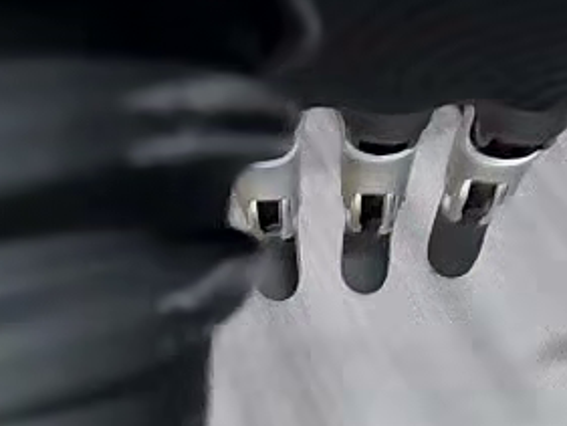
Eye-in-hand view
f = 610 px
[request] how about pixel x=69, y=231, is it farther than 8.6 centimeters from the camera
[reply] no
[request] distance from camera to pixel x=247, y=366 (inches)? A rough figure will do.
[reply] Depth: 26 inches.
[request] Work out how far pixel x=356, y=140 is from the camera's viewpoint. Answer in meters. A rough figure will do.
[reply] About 0.12 meters from the camera.
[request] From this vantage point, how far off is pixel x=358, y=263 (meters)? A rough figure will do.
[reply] That's 0.16 meters.
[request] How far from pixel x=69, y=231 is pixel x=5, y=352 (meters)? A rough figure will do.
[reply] They're about 0.01 meters apart.
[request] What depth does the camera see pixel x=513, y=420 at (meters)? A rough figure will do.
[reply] It's 0.52 meters away.
